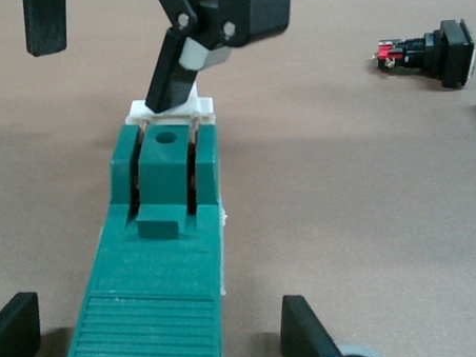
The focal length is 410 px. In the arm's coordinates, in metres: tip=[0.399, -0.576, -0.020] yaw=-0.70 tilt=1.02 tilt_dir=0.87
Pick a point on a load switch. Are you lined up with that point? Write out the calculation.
Load switch: pixel (157, 297)
Going straight down, the gripper lands at: (160, 317)
Gap right in the picture ~ 0.003 m
Gap up in the picture ~ -0.020 m (as if seen from straight overhead; perspective puts the point's pixel above the landing spot)
Picture right, in the arm's axes = (cos(yaw), sin(yaw)) = (cos(-0.70), sin(-0.70)) = (0.765, -0.644)
Picture up, in the arm's axes = (-sin(yaw), cos(yaw)) = (0.644, 0.765)
Move = gap right * picture right + gap up * picture up = 0.003 * (0.765, -0.644) + (-0.020) * (0.644, 0.765) = (-0.011, -0.017) m
Target = tip + move = (0.399, -0.576) + (-0.011, -0.017) = (0.388, -0.593) m
Distance to move = sqrt((-0.011)**2 + (-0.017)**2) = 0.02025 m
Lined up (within 0.02 m)? 0.02025 >= 0.02, so no
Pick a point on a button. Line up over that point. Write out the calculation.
Button: pixel (431, 52)
Going straight down, the gripper lands at: (160, 317)
Gap right in the picture ~ 0.193 m
Gap up in the picture ~ 0.190 m
Picture right, in the arm's axes = (cos(yaw), sin(yaw)) = (cos(-0.70), sin(-0.70)) = (0.765, -0.644)
Picture up, in the arm's axes = (-sin(yaw), cos(yaw)) = (0.644, 0.765)
Move = gap right * picture right + gap up * picture up = 0.193 * (0.765, -0.644) + 0.190 * (0.644, 0.765) = (0.270, 0.021) m
Target = tip + move = (0.399, -0.576) + (0.270, 0.021) = (0.669, -0.555) m
Distance to move = sqrt(0.270**2 + 0.021**2) = 0.271 m
Lined up before moving (within 0.02 m)? 0.271 >= 0.02, so no
